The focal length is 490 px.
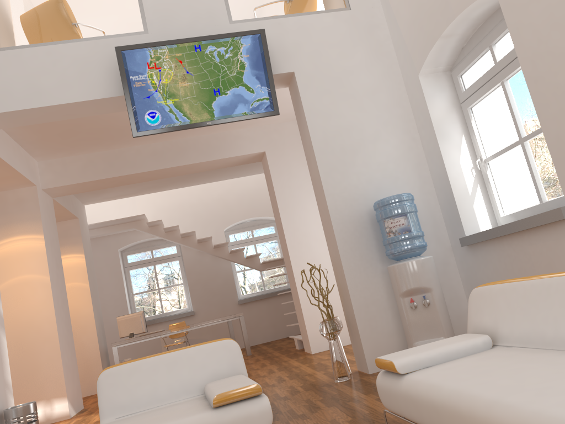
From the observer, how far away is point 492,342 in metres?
2.42

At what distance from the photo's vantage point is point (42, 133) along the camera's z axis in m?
5.93

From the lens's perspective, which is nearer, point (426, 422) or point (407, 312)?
point (426, 422)

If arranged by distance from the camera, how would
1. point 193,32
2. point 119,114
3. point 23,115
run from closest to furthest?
point 23,115, point 193,32, point 119,114

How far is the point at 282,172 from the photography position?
7.25 m

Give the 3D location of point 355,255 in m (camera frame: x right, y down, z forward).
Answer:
(0.69, 0.41, 4.61)

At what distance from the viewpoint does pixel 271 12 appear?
504cm

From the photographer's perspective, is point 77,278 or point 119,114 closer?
point 119,114

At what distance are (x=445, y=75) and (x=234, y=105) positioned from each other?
2.10 meters

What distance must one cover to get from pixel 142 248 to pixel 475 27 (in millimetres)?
8554

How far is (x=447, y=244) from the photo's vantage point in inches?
188

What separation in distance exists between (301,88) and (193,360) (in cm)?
291

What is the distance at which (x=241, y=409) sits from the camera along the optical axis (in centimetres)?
254

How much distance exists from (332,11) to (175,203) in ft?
22.0

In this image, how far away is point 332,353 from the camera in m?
4.42

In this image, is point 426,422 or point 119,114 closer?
point 426,422

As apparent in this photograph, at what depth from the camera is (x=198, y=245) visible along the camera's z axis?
1010cm

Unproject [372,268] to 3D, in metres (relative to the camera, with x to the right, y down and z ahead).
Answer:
(0.85, 0.53, 4.62)

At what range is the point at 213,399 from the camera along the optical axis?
2.53 meters

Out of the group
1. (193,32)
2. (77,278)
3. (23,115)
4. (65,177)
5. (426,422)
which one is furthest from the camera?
(77,278)

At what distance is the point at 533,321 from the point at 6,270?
613 cm

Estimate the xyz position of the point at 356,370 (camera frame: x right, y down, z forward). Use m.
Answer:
(0.72, 1.54, 4.76)

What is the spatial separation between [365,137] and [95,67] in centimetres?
268
